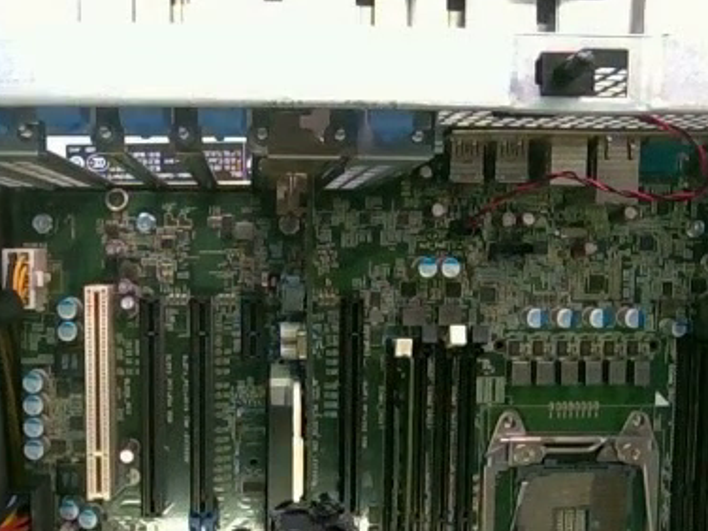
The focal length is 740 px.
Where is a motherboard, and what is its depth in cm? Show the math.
Pixel: (434, 351)
Edges: (22, 371), (679, 386)
Apparent span = sqrt((679 - 22)^2 + (386 - 371)^2) = 657 px
Real span: about 27.5 cm
Depth = focal length * real span / apparent span = 740 * 27.5 / 657 = 31.0 cm
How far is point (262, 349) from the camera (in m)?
0.305
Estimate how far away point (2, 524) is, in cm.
27.1
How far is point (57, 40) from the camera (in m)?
0.151
